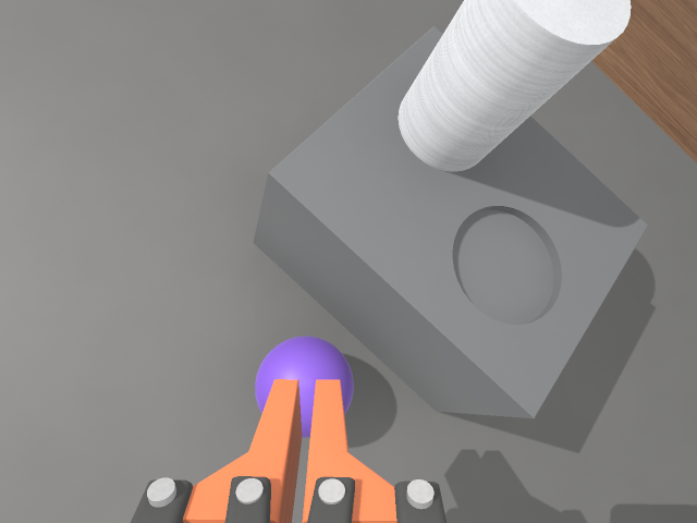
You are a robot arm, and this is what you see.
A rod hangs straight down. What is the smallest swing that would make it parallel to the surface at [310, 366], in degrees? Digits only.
70

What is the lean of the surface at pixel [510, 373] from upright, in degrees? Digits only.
90

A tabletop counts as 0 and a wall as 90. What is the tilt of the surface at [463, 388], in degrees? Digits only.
90

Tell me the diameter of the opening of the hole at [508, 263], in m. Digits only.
0.044

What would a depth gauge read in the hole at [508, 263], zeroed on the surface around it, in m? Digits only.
0.004

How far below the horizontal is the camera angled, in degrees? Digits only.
68

